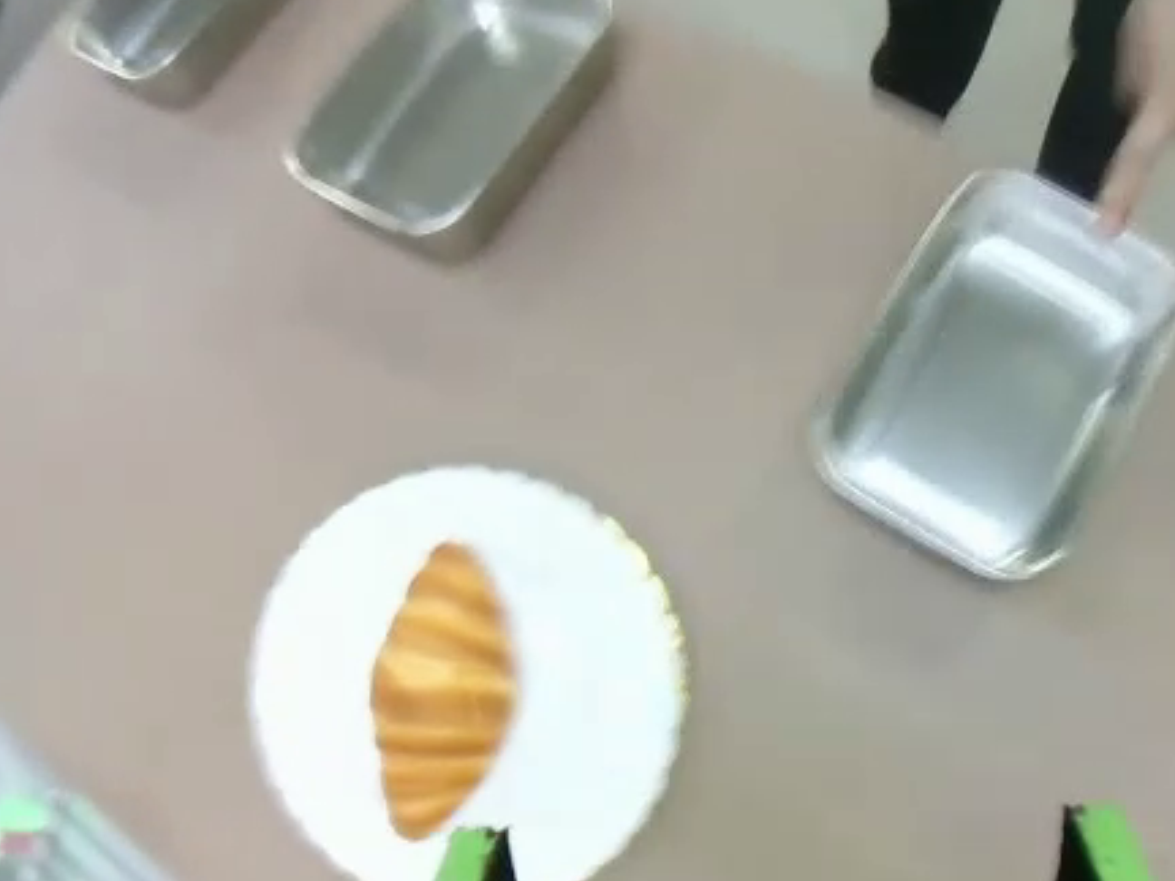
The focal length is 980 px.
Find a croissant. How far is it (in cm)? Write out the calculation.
Position in the image: (441, 672)
Edges: (427, 560), (457, 806)
Size in the image = sqrt((457 - 427)^2 + (806 - 560)^2) = 248 px
Physical size: about 12.1 cm
Distance from the camera = focal length * physical size / size in the image = 980 * 12.1 / 248 = 47.8 cm
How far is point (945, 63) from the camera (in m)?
1.175
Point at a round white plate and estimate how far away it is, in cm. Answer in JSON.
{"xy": [575, 781], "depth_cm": 46.5}
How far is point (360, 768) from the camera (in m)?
0.473
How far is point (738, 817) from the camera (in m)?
0.470
